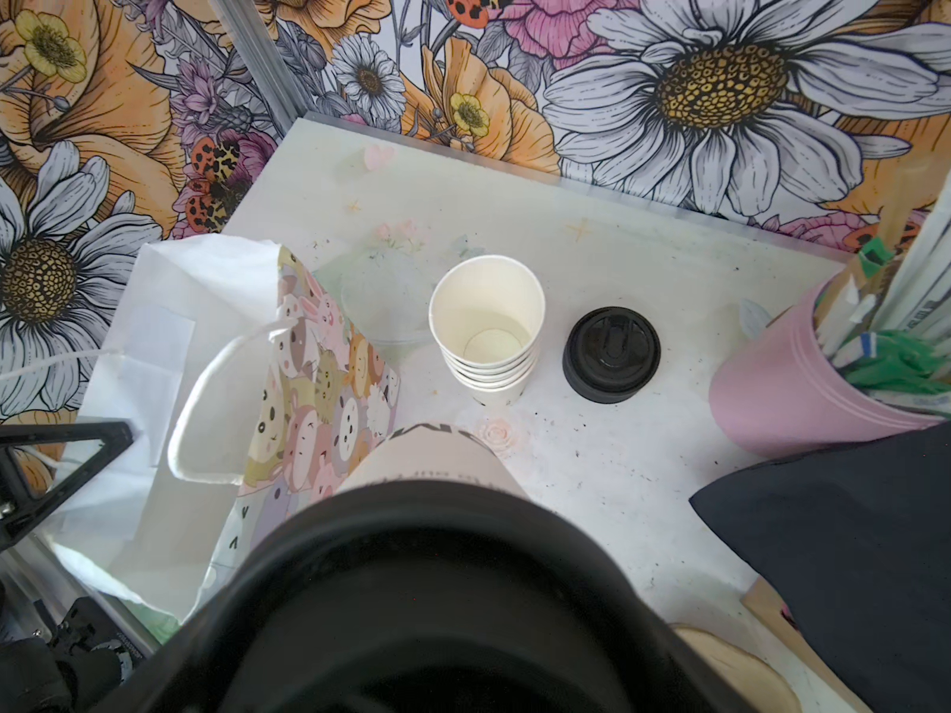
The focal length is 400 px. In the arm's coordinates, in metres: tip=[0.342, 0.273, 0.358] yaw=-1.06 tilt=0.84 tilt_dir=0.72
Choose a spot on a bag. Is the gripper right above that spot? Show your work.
Bag: at (267, 417)
Going straight down, the gripper lands at: (503, 547)
Error right in the picture ≈ -0.111 m
Error up in the picture ≈ 0.068 m
Picture right, in the arm's axes = (cos(yaw), sin(yaw)) = (cos(-1.06), sin(-1.06)) = (0.489, -0.872)
Picture up, in the arm's axes = (-sin(yaw), cos(yaw)) = (0.872, 0.489)
Move = error right · picture right + error up · picture up = -0.111 · (0.489, -0.872) + 0.068 · (0.872, 0.489) = (0.005, 0.130) m
Goal = tip + move = (0.342, 0.273) + (0.005, 0.130) = (0.347, 0.403) m
Length of the move = √(0.005² + 0.130²) = 0.130 m
Lined up (within 0.02 m)? 0.130 ≥ 0.02, so no
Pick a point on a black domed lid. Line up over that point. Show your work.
Black domed lid: at (611, 355)
Going straight down, the gripper lands at: (503, 547)
Error right in the picture ≈ 0.119 m
Error up in the picture ≈ 0.169 m
Picture right, in the arm's axes = (cos(yaw), sin(yaw)) = (cos(-1.06), sin(-1.06)) = (0.489, -0.872)
Picture up, in the arm's axes = (-sin(yaw), cos(yaw)) = (0.872, 0.489)
Move = error right · picture right + error up · picture up = 0.119 · (0.489, -0.872) + 0.169 · (0.872, 0.489) = (0.206, -0.021) m
Goal = tip + move = (0.342, 0.273) + (0.206, -0.021) = (0.548, 0.252) m
Length of the move = √(0.206² + (-0.021)²) = 0.207 m
Lined up to begin with (within 0.02 m)? 0.207 ≥ 0.02, so no
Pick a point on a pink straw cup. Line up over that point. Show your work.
Pink straw cup: at (786, 407)
Going straight down, the gripper lands at: (503, 547)
Error right in the picture ≈ 0.225 m
Error up in the picture ≈ 0.099 m
Picture right, in the arm's axes = (cos(yaw), sin(yaw)) = (cos(-1.06), sin(-1.06)) = (0.489, -0.872)
Picture up, in the arm's axes = (-sin(yaw), cos(yaw)) = (0.872, 0.489)
Move = error right · picture right + error up · picture up = 0.225 · (0.489, -0.872) + 0.099 · (0.872, 0.489) = (0.196, -0.148) m
Goal = tip + move = (0.342, 0.273) + (0.196, -0.148) = (0.538, 0.125) m
Length of the move = √(0.196² + (-0.148)²) = 0.246 m
Lined up to begin with (within 0.02 m)? 0.246 ≥ 0.02, so no
